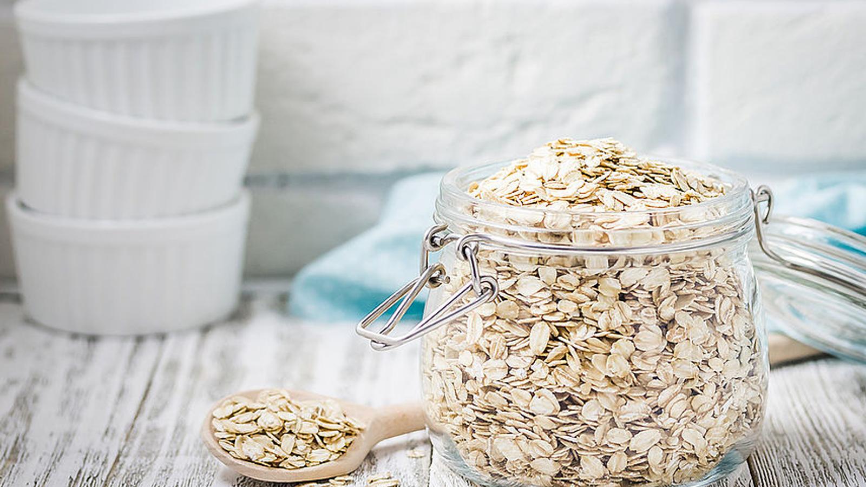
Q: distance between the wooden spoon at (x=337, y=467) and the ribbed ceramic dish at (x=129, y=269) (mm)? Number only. 182
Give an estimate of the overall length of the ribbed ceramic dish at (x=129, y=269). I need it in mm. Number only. 93
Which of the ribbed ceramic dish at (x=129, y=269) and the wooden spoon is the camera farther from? ribbed ceramic dish
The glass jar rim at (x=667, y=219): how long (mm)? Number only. 94
